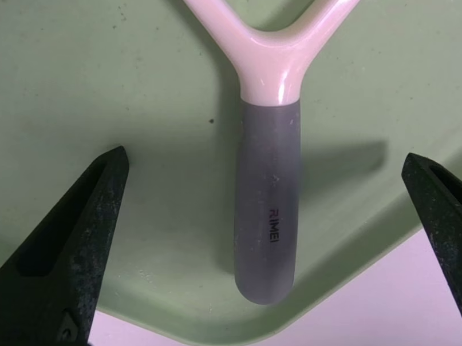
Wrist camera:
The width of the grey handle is 20 mm.
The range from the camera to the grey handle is 105 mm.
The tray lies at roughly 103 mm from the camera.
